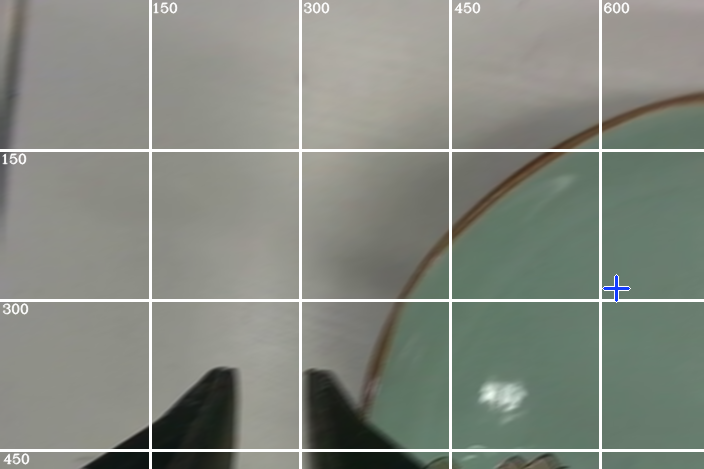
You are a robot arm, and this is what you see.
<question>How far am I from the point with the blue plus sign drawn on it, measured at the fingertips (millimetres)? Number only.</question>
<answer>130</answer>
